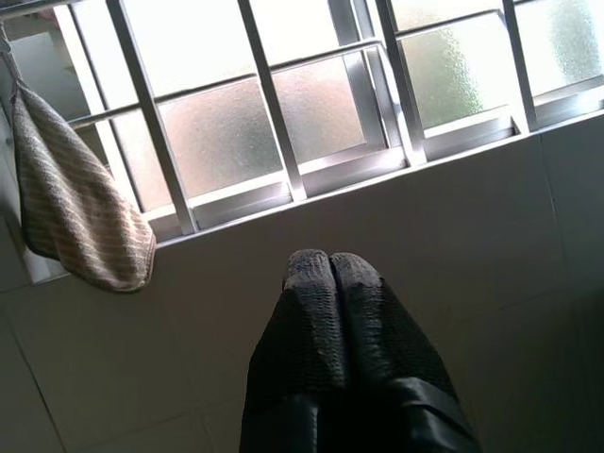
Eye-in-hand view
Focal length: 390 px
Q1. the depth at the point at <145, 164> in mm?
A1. 566 mm

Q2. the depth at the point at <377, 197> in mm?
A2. 523 mm

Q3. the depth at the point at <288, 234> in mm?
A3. 514 mm

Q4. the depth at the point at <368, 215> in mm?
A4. 524 mm

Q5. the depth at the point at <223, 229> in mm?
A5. 502 mm

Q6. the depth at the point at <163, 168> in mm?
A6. 528 mm

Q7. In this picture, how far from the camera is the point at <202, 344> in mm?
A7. 516 mm

